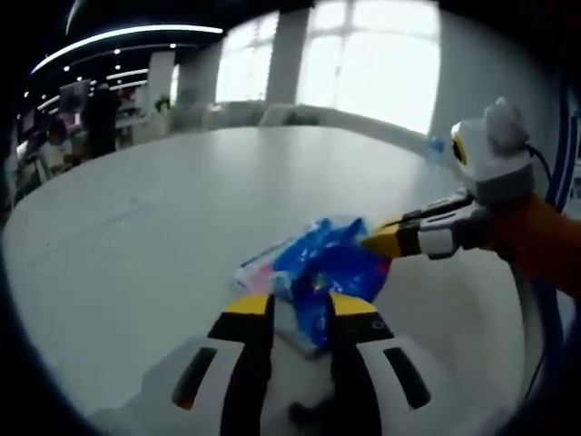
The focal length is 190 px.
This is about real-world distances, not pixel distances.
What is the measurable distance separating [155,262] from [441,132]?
7.143 ft

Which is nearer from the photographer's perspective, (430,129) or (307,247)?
(307,247)

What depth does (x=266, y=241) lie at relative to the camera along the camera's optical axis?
211 mm

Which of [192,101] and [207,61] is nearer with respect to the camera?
[207,61]

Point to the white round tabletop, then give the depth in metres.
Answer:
(163,209), 0.230 metres

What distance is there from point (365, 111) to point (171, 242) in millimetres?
2234

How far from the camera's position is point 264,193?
1.017ft

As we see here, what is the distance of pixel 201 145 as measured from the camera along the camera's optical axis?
55.8cm

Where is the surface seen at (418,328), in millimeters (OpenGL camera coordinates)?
(109, -105, -126)

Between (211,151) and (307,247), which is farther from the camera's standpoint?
(211,151)

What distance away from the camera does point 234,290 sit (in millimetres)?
149

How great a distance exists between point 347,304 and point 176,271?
15.3 cm

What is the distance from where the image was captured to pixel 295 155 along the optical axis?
1.760ft

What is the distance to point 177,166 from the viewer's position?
1.238 ft

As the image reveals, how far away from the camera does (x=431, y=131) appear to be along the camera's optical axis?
57.69 inches

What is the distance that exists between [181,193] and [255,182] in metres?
0.14

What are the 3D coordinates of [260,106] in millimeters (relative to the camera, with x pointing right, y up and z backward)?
(-470, 1340, -2140)

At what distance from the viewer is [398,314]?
0.14 metres
